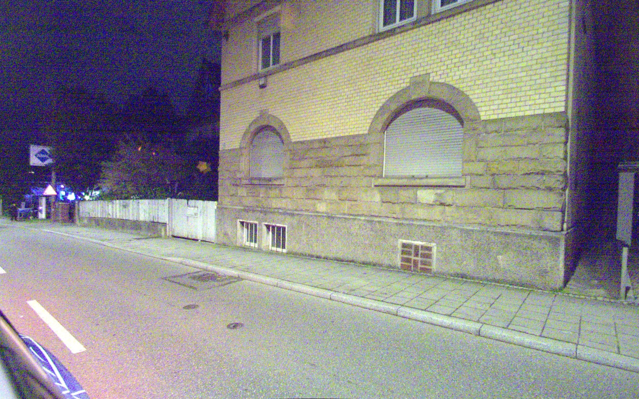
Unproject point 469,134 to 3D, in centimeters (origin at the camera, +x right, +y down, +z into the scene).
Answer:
(270, -107, 578)

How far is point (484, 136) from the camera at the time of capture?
5.64 meters

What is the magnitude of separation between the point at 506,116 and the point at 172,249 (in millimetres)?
9505

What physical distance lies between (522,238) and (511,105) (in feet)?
6.93

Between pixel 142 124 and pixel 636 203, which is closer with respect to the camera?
pixel 636 203

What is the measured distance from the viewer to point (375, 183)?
7048mm

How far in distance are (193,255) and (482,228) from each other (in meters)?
7.06

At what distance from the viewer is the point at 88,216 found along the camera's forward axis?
20331mm

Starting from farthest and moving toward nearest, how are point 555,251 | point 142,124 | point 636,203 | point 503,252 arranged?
point 142,124 → point 636,203 → point 503,252 → point 555,251

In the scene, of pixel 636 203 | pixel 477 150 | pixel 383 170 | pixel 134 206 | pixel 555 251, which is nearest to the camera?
pixel 555 251

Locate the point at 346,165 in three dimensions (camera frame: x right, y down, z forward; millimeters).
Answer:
(730, -736, 7530)

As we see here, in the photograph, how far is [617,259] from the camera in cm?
693

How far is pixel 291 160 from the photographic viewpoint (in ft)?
28.5

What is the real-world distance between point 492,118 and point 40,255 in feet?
40.1

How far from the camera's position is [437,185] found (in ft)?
20.3

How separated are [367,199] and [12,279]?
24.4 feet

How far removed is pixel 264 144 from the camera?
385 inches

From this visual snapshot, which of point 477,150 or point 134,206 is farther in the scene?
point 134,206

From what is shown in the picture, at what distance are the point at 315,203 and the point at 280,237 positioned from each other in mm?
2070

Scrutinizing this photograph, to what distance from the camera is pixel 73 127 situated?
2710 cm

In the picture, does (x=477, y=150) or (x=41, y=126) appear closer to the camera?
(x=477, y=150)

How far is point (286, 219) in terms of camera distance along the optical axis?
877 centimetres

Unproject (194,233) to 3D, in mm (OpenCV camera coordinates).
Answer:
(-4352, 1255, 12043)
